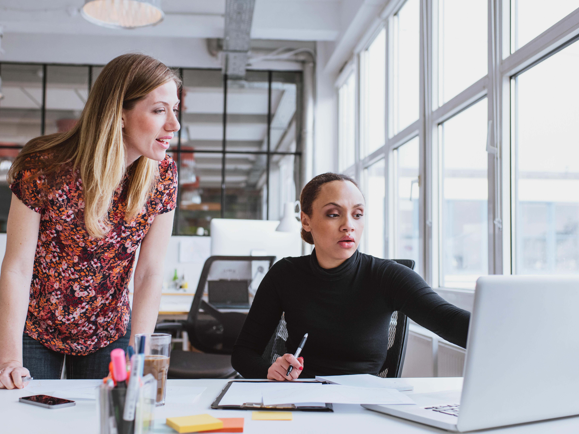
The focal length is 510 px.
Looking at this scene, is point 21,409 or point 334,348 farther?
point 334,348

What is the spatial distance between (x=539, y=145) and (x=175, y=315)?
113 inches

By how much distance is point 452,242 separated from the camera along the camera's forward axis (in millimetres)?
3171

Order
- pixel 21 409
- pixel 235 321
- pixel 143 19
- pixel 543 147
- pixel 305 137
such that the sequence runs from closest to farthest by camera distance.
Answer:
pixel 21 409
pixel 543 147
pixel 235 321
pixel 143 19
pixel 305 137

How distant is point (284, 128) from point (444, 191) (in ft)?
11.2

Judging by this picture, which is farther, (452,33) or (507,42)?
(452,33)

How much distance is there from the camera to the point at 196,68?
19.7 ft

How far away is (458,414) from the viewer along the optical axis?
0.80 m

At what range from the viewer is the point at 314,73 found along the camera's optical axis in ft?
19.1

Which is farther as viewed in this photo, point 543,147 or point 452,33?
point 452,33

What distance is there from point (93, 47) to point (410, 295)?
18.5 feet

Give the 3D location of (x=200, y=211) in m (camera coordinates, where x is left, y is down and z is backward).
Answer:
(1.06, -0.06, -6.10)

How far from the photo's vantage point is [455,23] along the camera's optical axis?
293cm

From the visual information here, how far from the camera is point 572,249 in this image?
1.94 m

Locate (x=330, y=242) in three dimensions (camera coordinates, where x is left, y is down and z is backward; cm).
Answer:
(-11, 7, -142)

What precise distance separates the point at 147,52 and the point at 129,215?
1.48 feet

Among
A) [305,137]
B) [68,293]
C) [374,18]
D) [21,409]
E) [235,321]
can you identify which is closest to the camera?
[21,409]

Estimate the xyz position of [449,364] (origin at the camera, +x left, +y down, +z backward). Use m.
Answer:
(-0.75, 0.69, -2.38)

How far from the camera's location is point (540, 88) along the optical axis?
7.04ft

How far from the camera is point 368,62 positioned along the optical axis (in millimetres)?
4649

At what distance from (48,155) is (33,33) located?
5439 millimetres

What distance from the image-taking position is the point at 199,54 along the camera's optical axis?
234 inches

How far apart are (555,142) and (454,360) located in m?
1.04
